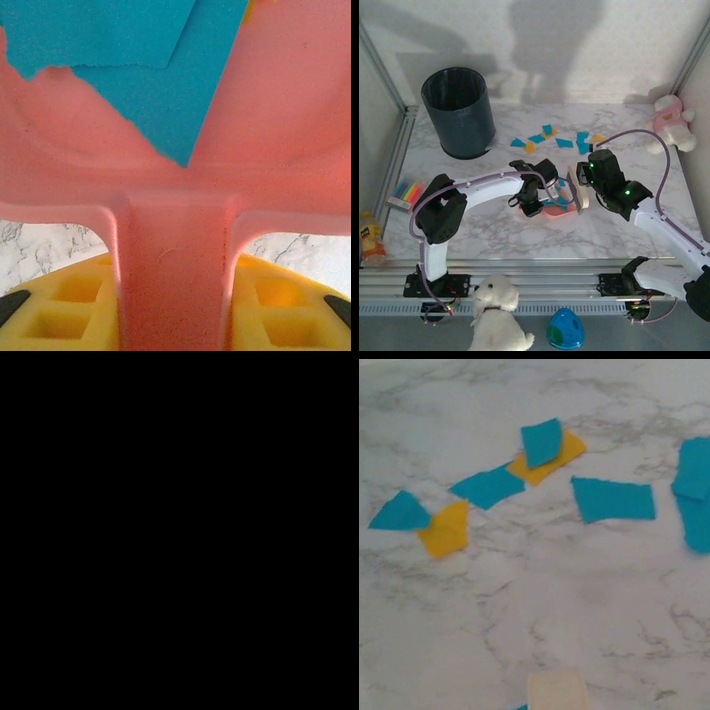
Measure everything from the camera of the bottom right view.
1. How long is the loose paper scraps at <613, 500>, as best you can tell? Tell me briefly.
Best guess, 6.3 cm.
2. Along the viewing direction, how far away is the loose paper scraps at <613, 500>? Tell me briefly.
I'd estimate 38.1 cm.
